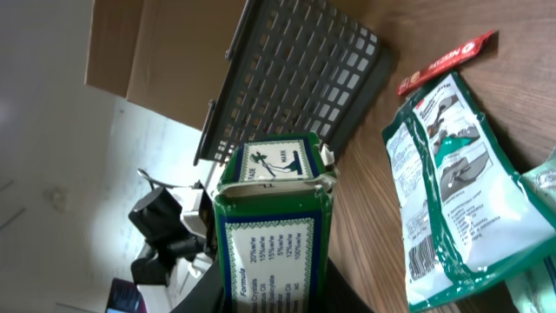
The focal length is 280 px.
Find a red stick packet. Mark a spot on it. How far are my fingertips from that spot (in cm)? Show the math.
Where the fingertips would meet: pixel (274, 259), depth ≈ 9.5 cm
Red stick packet: pixel (458, 56), depth ≈ 33.6 cm
Forward = object depth - fingertip depth = 33.6 - 9.5 = 24.1 cm
Right of the fingertips ≈ 22.0 cm
Down from the fingertips ≈ -15.4 cm
Distance = √(forward² + right² + down²) = √(24.1² + 22.0² + (-15.4)²) = 36.1 cm
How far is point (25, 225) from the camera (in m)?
2.301
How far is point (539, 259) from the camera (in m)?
0.168
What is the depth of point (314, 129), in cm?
56.2
